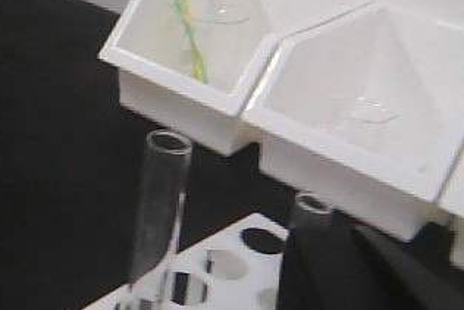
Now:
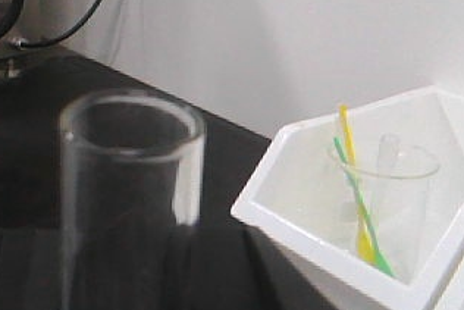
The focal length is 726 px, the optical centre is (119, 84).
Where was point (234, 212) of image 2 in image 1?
[101, 56]
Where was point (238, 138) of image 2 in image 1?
[93, 14]
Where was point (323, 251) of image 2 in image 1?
[170, 77]
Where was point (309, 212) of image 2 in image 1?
[156, 56]
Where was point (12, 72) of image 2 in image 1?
out of view
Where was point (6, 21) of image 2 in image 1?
out of view
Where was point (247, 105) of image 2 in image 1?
out of view
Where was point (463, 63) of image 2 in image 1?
out of view
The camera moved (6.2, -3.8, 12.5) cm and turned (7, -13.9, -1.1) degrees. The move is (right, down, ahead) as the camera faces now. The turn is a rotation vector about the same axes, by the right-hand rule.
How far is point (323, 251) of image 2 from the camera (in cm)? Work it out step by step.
In image 1: (170, 77)
Lens distortion: small
Corrected for the turn = (170, 77) rotated by (-7, 13.9, 1.1) degrees = (354, 171)
Shift in y = 171 - 251 = -80 px
Pixels from centre = 171 - 84 = 87 px
Depth = (focal length * move down - pixels from centre * move ahead) / shift = (726 * (-3.8) - 87 * 12.5) / (-80) = (-2758.8 - 1087.5) / (-80) = -3846.3 / (-80) = 48.1 cm
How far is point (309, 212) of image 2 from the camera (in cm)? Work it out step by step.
In image 1: (156, 56)
Lens distortion: small
Corrected for the turn = (156, 56) rotated by (-7, 13.9, 1.1) degrees = (339, 149)
Shift in y = 149 - 212 = -63 px
Pixels from centre = 149 - 84 = 65 px
Depth = (focal length * move down - pixels from centre * move ahead) / shift = (726 * (-3.8) - 65 * 12.5) / (-63) = (-2758.8 - 812.5) / (-63) = -3571.3 / (-63) = 56.7 cm
